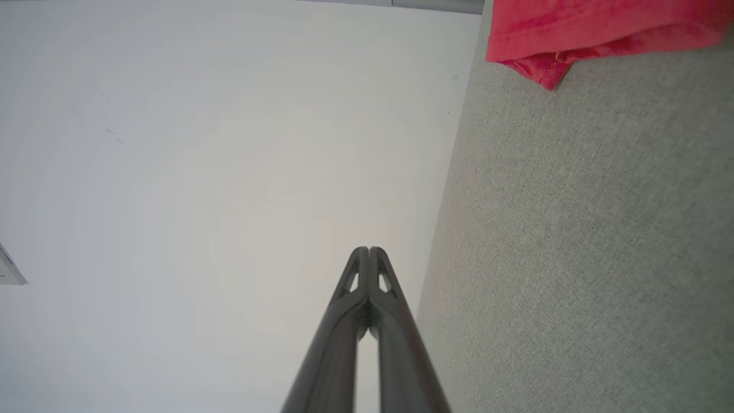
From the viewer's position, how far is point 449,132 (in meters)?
0.593

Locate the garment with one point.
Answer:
(573, 35)

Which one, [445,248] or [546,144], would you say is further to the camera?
[445,248]

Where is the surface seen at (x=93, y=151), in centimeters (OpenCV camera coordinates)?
(-56.4, -15.7, 55.7)

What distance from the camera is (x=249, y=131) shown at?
1.937ft

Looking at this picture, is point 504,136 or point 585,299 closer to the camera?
point 585,299

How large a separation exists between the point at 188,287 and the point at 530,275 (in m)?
0.771

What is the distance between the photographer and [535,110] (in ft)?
0.615

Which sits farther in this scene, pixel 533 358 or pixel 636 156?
pixel 533 358

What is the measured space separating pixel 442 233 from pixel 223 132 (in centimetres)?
50.0

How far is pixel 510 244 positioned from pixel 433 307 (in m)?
0.239

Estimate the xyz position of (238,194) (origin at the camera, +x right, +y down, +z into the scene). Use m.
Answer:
(-0.295, -0.076, 0.641)

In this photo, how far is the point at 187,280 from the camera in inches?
27.48

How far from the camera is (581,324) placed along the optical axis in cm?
15.1

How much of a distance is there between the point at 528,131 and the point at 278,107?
511 millimetres

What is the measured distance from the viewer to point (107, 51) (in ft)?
1.634

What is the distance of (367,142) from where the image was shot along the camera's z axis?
0.602 meters

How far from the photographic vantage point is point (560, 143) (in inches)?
6.52
